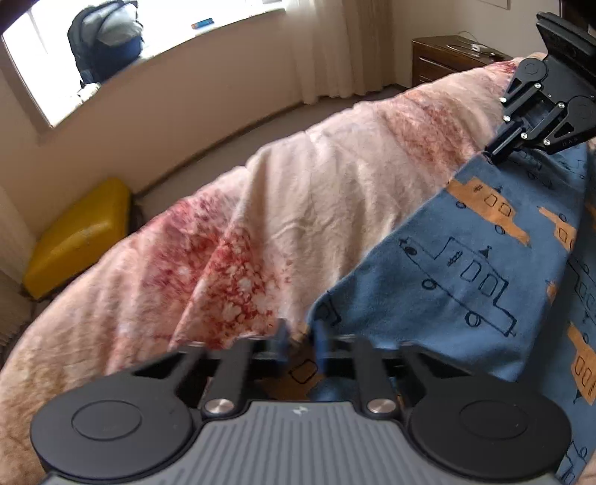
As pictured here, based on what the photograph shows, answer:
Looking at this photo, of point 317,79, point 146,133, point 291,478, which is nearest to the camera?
point 291,478

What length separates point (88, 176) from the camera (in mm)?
1070

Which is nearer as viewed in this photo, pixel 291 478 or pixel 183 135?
pixel 291 478

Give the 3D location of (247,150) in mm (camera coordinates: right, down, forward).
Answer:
(-292, -583, 1420)

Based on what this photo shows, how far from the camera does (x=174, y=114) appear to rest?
1.188 meters

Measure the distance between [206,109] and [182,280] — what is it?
4.581 ft

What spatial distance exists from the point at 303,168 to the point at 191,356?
22.8 centimetres

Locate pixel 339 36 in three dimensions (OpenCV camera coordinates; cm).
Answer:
(21.7, -122.0, 116.3)

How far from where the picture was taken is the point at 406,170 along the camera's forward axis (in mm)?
257

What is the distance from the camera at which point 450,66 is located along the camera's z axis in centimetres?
81.5

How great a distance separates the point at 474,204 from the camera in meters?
0.237

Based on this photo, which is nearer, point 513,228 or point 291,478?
point 291,478

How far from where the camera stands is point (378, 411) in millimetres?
57

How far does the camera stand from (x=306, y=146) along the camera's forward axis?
293 millimetres

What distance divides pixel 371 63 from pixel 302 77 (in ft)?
1.517

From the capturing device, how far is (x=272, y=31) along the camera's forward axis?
1.125 m

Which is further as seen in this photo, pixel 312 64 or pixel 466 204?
pixel 312 64

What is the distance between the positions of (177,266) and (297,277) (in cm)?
10.7

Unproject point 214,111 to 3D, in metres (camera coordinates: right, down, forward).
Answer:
(-0.473, -0.795, 1.312)

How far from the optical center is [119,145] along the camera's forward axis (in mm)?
1099

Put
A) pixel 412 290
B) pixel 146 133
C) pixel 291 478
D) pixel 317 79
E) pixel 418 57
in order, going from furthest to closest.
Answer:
pixel 317 79, pixel 146 133, pixel 418 57, pixel 412 290, pixel 291 478

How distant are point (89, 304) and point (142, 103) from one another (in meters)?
1.291

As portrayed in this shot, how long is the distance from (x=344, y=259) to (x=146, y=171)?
1.468m
